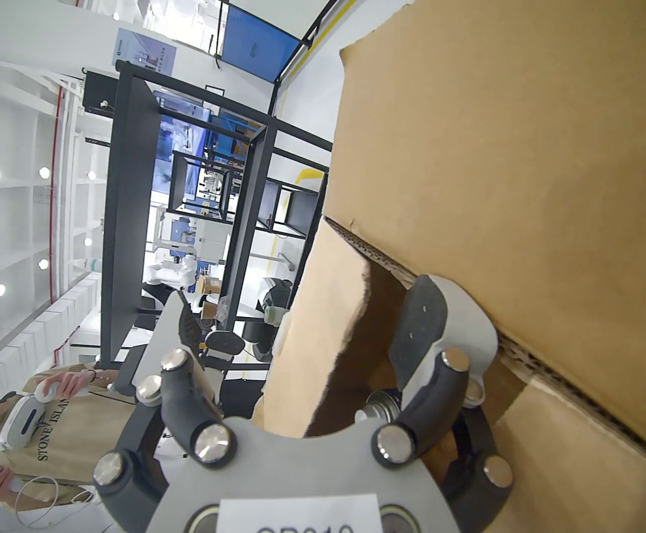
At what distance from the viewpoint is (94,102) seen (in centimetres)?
237.7

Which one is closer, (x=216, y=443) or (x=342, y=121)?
(x=216, y=443)

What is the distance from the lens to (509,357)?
0.079 metres

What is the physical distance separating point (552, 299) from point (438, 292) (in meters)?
0.032

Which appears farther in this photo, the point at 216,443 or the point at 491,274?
the point at 491,274

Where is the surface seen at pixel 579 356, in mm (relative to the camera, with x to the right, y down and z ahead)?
(69, 24, 60)

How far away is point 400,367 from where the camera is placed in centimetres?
8.9

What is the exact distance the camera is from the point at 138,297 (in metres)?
0.846

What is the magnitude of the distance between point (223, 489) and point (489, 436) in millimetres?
76

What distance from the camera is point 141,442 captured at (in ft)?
0.215

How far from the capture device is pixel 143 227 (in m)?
0.764

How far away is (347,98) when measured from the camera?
170 mm

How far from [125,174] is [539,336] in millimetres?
753

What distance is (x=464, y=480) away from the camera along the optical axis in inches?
2.44

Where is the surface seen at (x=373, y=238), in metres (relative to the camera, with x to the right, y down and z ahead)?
(0.032, -0.015, 0.145)

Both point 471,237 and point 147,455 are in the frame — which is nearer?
point 147,455

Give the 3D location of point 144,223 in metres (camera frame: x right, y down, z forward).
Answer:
(-0.560, -0.132, 0.768)

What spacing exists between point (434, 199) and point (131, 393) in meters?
0.402

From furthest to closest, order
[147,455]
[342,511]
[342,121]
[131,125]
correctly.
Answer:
[131,125]
[342,121]
[147,455]
[342,511]

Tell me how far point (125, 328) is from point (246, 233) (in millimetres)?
502

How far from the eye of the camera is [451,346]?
75 mm

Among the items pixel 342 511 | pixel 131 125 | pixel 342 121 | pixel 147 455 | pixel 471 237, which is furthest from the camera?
pixel 131 125

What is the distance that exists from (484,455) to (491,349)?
0.097ft
